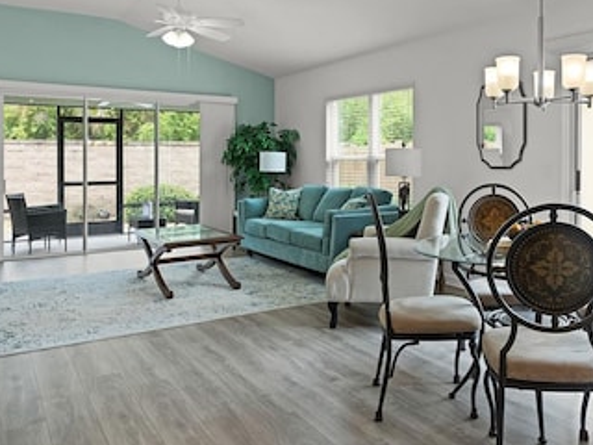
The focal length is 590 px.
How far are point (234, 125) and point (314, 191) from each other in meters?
2.48

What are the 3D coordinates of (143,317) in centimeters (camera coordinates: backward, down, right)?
(-491, 71, -114)

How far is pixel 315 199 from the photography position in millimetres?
7081

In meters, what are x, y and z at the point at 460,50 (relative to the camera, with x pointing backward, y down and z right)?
(-5.39, -1.67, 1.59)

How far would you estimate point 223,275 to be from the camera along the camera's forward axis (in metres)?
6.05

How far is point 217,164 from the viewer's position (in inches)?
357

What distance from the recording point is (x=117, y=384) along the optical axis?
358cm

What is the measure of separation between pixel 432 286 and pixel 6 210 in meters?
5.75

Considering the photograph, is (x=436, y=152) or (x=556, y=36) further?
(x=436, y=152)

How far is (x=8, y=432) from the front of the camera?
306cm

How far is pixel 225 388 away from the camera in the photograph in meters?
3.43

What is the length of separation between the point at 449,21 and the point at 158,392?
4009 millimetres

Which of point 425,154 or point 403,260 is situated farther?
point 425,154

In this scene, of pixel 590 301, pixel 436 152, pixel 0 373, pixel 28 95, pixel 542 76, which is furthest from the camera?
pixel 28 95

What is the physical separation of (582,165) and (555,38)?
1.06 metres

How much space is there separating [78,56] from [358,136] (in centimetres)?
382

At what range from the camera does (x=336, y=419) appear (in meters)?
2.95

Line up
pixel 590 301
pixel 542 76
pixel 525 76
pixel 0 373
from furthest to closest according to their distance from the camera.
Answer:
pixel 525 76
pixel 0 373
pixel 542 76
pixel 590 301

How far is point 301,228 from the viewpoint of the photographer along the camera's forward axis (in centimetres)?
630

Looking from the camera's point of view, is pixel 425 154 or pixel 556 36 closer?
pixel 556 36

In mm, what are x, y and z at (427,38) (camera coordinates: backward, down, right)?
(-5819, -1922, 1359)

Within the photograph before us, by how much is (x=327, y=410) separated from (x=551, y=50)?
10.8 feet

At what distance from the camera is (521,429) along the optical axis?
2.71 m
